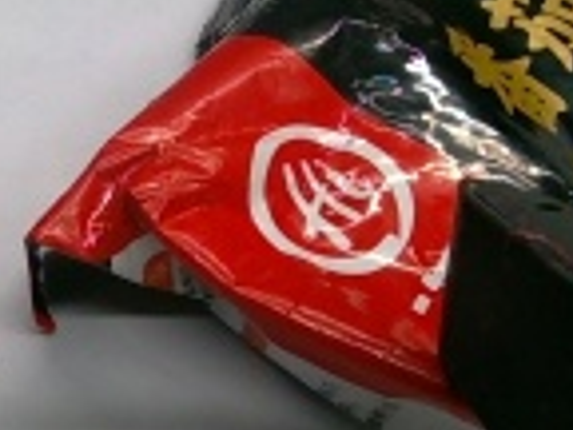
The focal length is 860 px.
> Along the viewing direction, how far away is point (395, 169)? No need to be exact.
approximately 14 cm
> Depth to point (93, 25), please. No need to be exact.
approximately 19 cm
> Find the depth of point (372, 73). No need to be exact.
approximately 14 cm
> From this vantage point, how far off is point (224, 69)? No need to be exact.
approximately 13 cm
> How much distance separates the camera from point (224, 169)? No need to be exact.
approximately 12 cm
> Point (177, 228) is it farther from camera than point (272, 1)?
no
